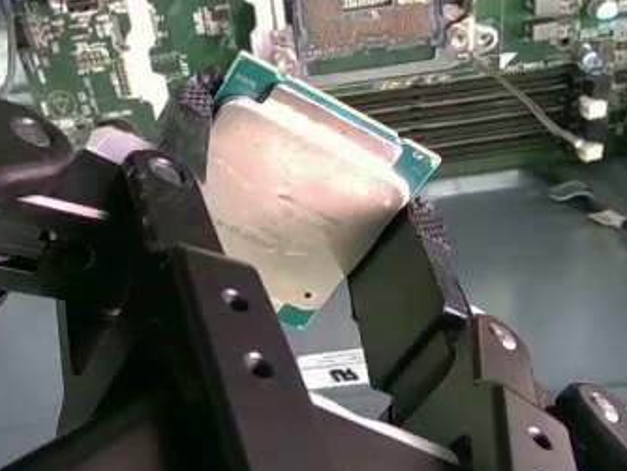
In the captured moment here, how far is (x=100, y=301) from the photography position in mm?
109

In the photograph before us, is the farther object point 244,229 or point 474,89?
point 474,89

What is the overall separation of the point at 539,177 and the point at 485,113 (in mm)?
42

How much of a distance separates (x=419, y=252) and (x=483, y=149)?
0.203 metres

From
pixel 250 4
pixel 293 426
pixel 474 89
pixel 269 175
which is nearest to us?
pixel 293 426

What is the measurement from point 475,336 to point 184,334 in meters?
0.058

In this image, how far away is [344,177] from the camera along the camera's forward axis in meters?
0.146

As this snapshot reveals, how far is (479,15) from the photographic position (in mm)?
302

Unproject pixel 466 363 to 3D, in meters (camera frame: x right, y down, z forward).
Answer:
(0.024, 0.020, 0.118)

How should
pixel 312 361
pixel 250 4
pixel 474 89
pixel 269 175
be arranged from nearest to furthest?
pixel 269 175 → pixel 312 361 → pixel 250 4 → pixel 474 89

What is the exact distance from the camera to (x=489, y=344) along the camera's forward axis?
0.399 feet

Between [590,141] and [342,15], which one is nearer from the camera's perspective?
[342,15]

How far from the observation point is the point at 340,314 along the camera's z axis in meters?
0.278

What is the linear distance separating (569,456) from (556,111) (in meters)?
0.250

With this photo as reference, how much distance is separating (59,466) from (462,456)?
2.20 inches

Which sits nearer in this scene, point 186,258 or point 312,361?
point 186,258

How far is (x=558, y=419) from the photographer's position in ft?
0.385

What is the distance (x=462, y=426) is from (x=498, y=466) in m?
0.015

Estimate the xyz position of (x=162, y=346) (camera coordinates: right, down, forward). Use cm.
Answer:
(-1.8, 1.3, 8.7)

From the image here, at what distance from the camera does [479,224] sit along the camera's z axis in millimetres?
323

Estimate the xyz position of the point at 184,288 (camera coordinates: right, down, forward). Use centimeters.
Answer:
(-1.5, 0.6, 8.5)

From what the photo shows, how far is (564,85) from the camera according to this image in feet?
1.043

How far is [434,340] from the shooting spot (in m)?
0.132
